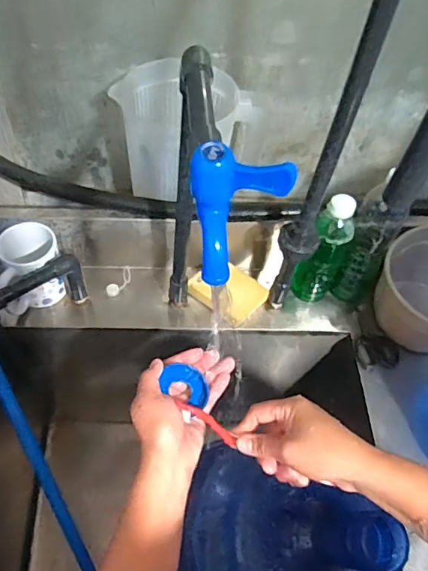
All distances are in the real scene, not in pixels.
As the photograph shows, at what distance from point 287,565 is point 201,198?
14.61 inches

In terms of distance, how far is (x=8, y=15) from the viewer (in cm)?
63.0

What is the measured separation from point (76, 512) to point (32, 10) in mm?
1034

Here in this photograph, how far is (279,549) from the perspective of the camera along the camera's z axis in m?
0.451

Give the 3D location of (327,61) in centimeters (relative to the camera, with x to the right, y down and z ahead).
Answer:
(14.2, -27.8, 66.9)

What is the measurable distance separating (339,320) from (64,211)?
1.445 feet

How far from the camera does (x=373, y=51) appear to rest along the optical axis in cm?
44.8

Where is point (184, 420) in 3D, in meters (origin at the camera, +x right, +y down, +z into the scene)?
(-0.029, 0.133, 0.445)

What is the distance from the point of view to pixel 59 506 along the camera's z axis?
654mm

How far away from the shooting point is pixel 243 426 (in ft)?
1.456

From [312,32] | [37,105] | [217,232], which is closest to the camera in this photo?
[217,232]

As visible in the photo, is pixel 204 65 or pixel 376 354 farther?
pixel 376 354

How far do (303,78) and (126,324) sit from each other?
1.406 ft

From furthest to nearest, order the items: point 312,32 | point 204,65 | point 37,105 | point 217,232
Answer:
point 37,105 > point 312,32 > point 204,65 > point 217,232

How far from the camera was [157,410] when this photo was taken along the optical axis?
0.429 metres

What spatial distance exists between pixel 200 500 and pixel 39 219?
0.448 m

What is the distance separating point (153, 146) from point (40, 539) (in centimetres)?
69.8

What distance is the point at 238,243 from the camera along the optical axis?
0.760m

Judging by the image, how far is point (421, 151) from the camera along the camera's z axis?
0.976ft

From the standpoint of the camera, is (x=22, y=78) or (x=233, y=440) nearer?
(x=233, y=440)

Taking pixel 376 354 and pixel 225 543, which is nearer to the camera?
pixel 225 543

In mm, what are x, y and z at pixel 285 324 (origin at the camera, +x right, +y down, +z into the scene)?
(113, 67, 758)

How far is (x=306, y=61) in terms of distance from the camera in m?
0.680
